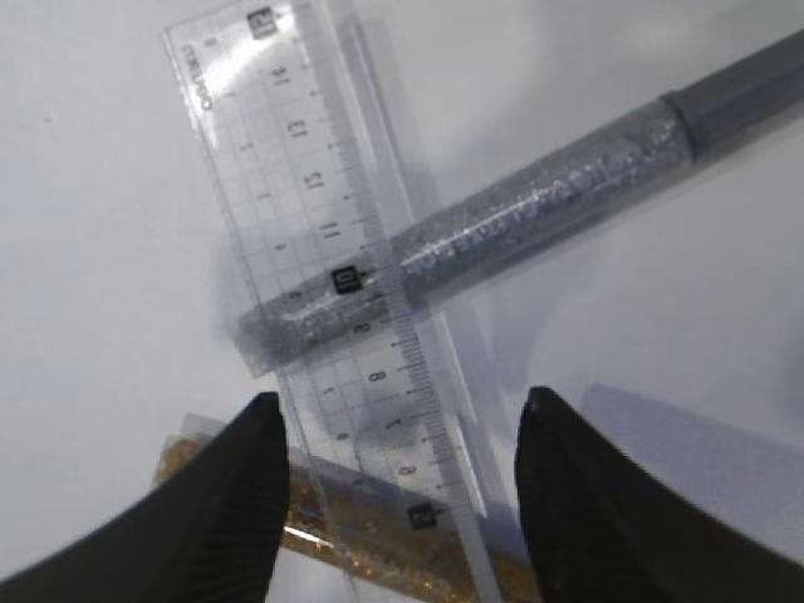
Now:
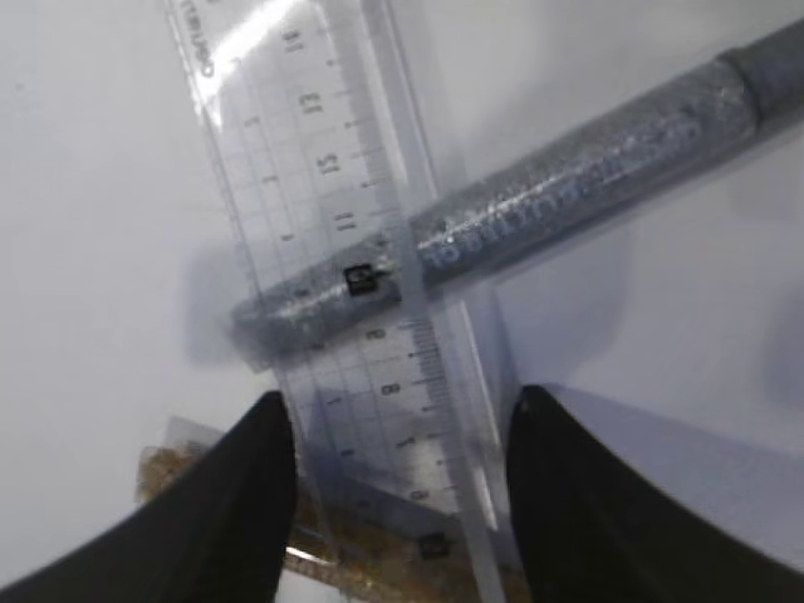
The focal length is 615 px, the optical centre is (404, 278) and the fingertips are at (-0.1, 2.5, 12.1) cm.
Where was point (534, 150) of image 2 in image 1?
[502, 174]
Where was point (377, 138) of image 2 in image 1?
[356, 157]
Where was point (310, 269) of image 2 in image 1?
[302, 275]
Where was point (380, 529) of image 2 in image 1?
[373, 503]
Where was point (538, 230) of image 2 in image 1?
[507, 242]
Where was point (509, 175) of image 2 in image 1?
[479, 195]
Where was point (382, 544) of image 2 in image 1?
[376, 517]
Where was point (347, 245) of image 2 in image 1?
[333, 253]
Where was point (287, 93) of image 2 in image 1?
[276, 121]
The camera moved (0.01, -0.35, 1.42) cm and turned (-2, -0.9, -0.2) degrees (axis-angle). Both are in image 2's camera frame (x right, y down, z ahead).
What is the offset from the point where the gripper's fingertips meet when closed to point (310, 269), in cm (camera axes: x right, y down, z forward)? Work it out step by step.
Match in image 1: (302, 275)
Lens distortion: small
Corrected for the turn = (302, 275) rotated by (2, 0.9, 0.2) degrees = (312, 253)
Parallax in y = 253 - 269 = -16 px
Pixels from centre = 253 - 278 = -25 px
Depth = (focal length * move down - pixels from centre * move ahead) / parallax = (615 * (-0.35) - (-25) * 1.42) / (-16) = (-215.25 - (-35.5)) / (-16) = -179.75 / (-16) = 11.2 cm
Right of the camera = (x - centre x) * depth / focal length = (310 - 404) * 11.2 / 615 = -1.7 cm
Down from the camera = (y - centre y) * depth / focal length = (269 - 278) * 11.2 / 615 = -0.2 cm
Offset = (right, down, depth) - fingertips = (-1.7, -0.2, 11.2) - (-0.1, 2.5, 12.1) = (-1.6, -2.7, -0.9) cm
Between the fingers? no
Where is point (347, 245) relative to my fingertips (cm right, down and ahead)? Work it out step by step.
Match in image 1: (333, 253)
Lens distortion: small, but the point shifts too little to triangulate reliably
Depth by eye: about 11.6 cm
Right of the camera = (x - centre x) * depth / focal length = (347 - 404) * 11.6 / 615 = -1.1 cm
Down from the camera = (y - centre y) * depth / focal length = (245 - 278) * 11.6 / 615 = -0.6 cm
Offset = (right, down, depth) - fingertips = (-1.1, -0.6, 11.6) - (-0.1, 2.5, 12.1) = (-1.0, -3.1, -0.5) cm
Between the fingers? no
